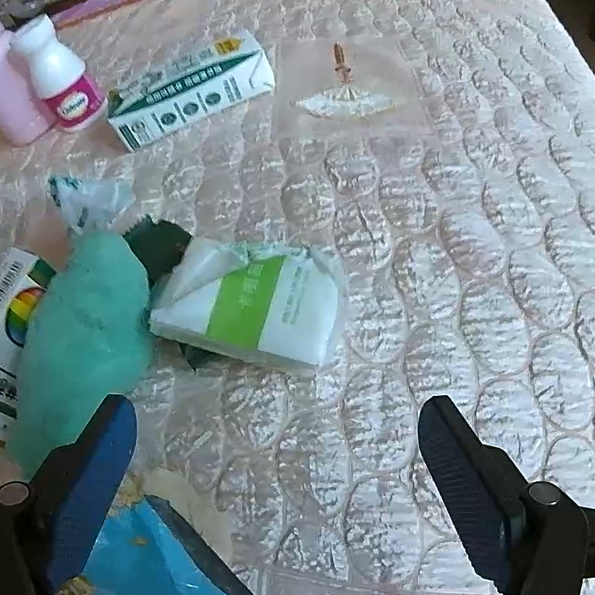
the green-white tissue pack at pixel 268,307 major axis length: 3.1 in
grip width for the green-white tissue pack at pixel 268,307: 2.1 in
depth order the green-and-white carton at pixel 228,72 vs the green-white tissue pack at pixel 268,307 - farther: the green-and-white carton
